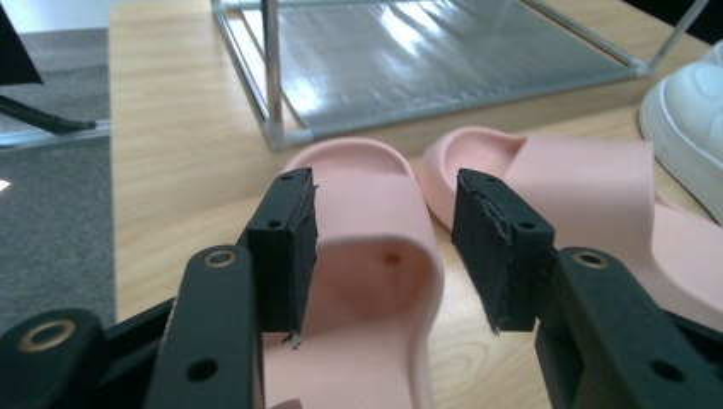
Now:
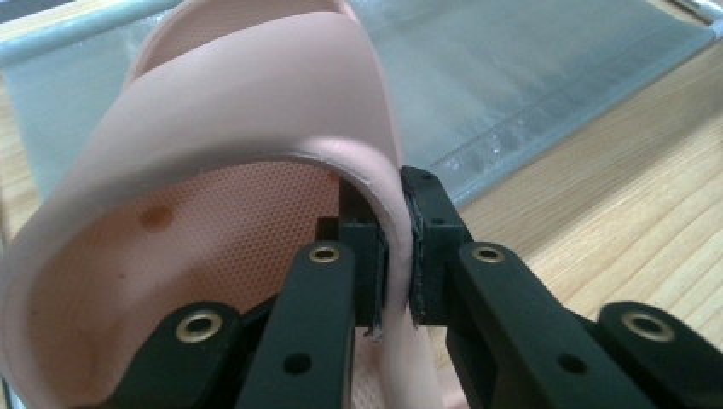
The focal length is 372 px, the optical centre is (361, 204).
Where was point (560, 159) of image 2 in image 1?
[542, 103]
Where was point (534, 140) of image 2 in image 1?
[529, 92]
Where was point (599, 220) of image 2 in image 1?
[560, 128]
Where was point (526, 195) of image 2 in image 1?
[521, 111]
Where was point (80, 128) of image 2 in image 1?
[285, 40]
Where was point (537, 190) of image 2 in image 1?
[528, 111]
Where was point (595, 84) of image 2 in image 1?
[567, 79]
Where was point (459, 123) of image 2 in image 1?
[489, 79]
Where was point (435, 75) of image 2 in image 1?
[478, 59]
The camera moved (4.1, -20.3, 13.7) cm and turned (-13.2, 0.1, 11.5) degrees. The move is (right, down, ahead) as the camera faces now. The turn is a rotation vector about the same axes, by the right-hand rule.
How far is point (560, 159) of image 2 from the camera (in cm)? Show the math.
Match in image 1: (542, 103)
Lens distortion: small
With the camera's turn undone = (542, 103) rotated by (13.2, -0.1, -11.5) degrees = (525, -36)
Disparity in y = -36 - 159 = -195 px
Pixels from centre = -36 - 204 = -240 px
Depth = (focal length * move down - pixels from centre * move ahead) / disparity = (372 * (-20.3) - (-240) * 13.7) / (-195) = (-7551.6 - (-3288)) / (-195) = -4263.6 / (-195) = 21.9 cm
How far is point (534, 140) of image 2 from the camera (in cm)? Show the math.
Match in image 1: (529, 92)
Lens distortion: small
With the camera's turn undone = (529, 92) rotated by (13.2, -0.1, -11.5) degrees = (510, -46)
Disparity in y = -46 - 140 = -186 px
Pixels from centre = -46 - 204 = -250 px
Depth = (focal length * move down - pixels from centre * move ahead) / disparity = (372 * (-20.3) - (-250) * 13.7) / (-186) = (-7551.6 - (-3425)) / (-186) = -4126.6 / (-186) = 22.2 cm
